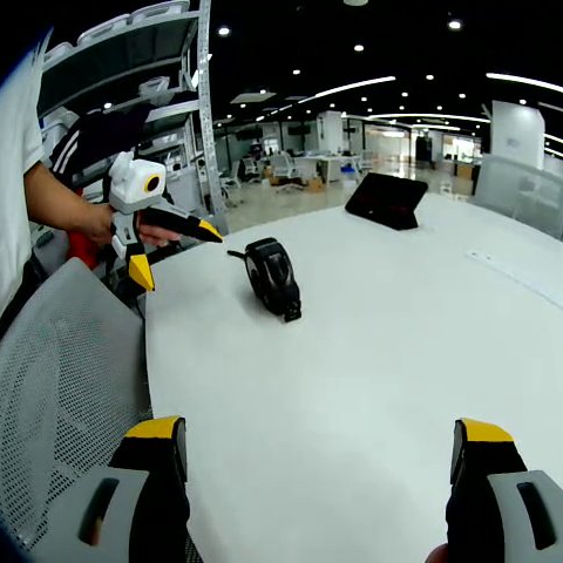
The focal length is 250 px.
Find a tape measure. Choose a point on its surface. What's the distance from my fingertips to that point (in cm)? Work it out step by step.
Where the fingertips would meet: pixel (326, 411), depth ≈ 12.5 cm
Tape measure: pixel (273, 275), depth ≈ 29.0 cm
Ahead = object depth − fingertip depth = 29.0 − 12.5 = 16.5 cm
Right of the fingertips ≈ -5.8 cm
Down from the fingertips ≈ -8.9 cm
Straight-line distance = √(ahead² + right² + down²) = √(16.5² + (-5.8)² + (-8.9)²) = 19.6 cm
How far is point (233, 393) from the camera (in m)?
0.22
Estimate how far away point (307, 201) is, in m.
3.45
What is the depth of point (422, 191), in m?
0.52
